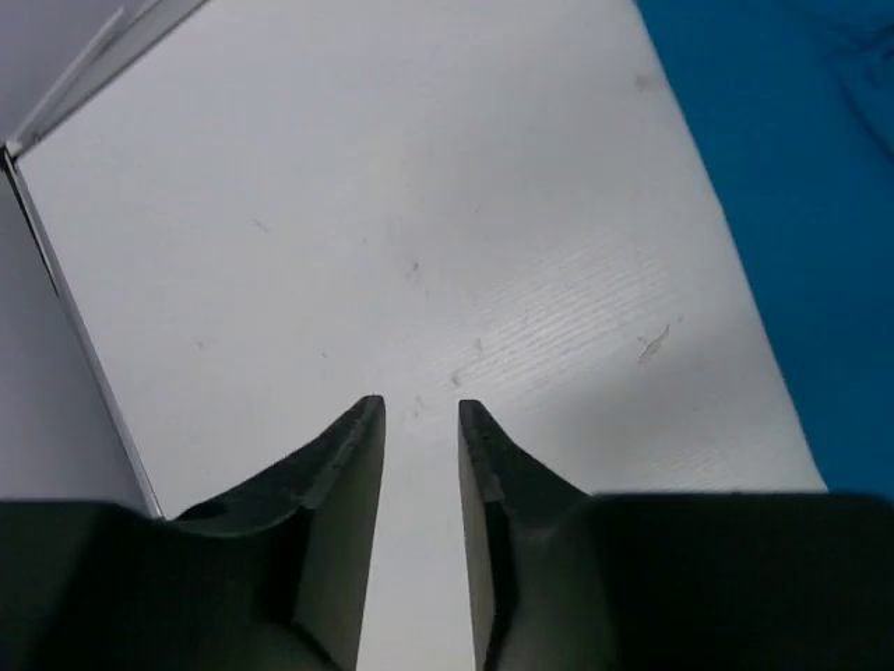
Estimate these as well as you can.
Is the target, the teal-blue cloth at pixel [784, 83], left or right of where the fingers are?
For the teal-blue cloth at pixel [784, 83], it's right.
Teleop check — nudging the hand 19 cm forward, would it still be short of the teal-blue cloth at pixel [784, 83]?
Yes.
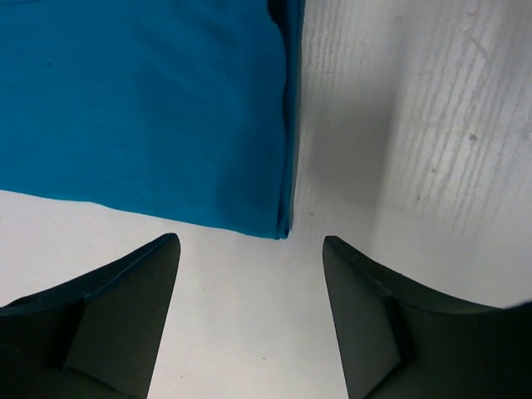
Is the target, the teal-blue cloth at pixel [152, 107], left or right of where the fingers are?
For the teal-blue cloth at pixel [152, 107], it's left.
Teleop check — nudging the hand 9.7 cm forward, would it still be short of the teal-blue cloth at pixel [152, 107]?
No.
